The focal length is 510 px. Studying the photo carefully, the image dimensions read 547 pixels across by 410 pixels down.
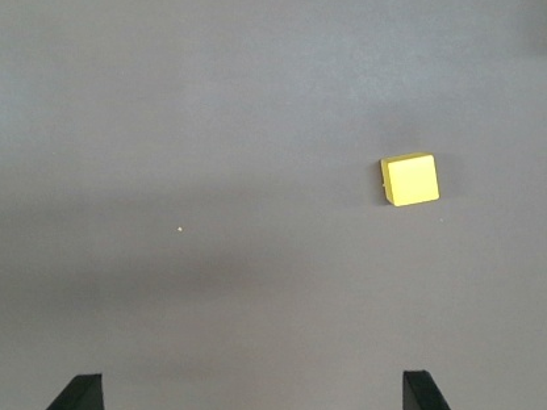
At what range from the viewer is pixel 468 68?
0.57 meters

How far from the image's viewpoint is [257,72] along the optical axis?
0.58 m

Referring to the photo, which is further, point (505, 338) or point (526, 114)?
point (505, 338)

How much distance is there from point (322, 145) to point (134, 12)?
0.26 meters

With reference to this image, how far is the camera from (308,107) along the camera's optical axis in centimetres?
58.6

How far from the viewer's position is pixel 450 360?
24.87 inches

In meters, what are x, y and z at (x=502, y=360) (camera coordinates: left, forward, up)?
(-0.287, 0.629, -0.195)

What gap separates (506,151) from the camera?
58.6cm

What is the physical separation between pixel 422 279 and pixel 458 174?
134 mm

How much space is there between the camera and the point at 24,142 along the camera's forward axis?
23.71 inches

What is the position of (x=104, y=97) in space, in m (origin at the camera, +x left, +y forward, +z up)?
(0.195, 0.591, 0.124)

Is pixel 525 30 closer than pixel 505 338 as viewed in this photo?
Yes

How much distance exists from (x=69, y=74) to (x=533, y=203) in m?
0.56

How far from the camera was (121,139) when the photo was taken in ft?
1.96

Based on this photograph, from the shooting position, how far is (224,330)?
63.4 centimetres

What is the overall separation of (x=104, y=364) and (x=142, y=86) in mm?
349

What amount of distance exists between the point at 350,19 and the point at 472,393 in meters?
0.48

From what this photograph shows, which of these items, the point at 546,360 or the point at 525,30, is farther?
the point at 546,360

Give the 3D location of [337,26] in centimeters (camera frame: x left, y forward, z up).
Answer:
(-7.2, 56.9, 20.2)

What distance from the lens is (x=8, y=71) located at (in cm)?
58.9

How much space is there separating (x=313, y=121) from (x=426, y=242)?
0.652 ft
